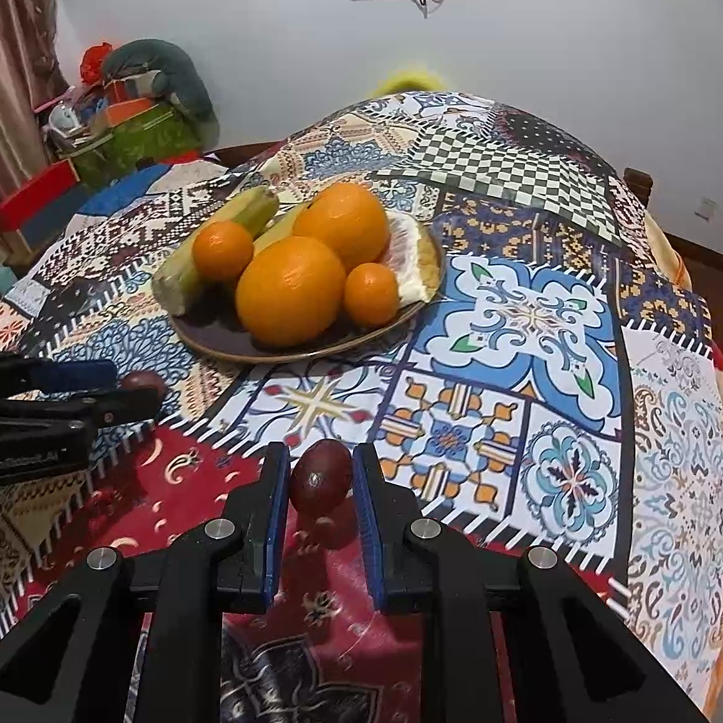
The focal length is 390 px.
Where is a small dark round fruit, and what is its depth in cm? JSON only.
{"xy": [322, 474], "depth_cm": 11.9}
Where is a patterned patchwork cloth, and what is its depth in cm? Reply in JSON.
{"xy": [547, 403], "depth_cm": 16.5}
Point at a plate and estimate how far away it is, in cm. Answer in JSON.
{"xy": [211, 328], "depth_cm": 24.0}
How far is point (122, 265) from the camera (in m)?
0.313
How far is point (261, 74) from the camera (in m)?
1.224
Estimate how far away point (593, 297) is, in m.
0.222
